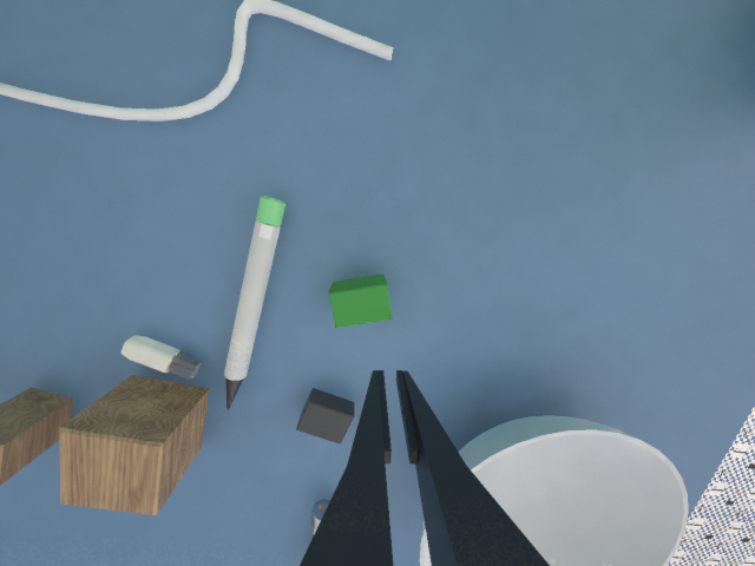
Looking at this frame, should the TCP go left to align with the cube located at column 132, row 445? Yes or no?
Yes.

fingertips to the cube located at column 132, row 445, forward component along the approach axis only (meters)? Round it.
0.03 meters.

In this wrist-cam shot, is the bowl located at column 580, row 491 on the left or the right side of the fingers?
Right.

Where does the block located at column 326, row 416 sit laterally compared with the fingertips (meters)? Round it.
Left by 0.04 meters.

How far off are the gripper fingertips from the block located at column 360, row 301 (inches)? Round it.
2 inches.

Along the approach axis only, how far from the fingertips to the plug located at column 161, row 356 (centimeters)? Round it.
7 centimeters.

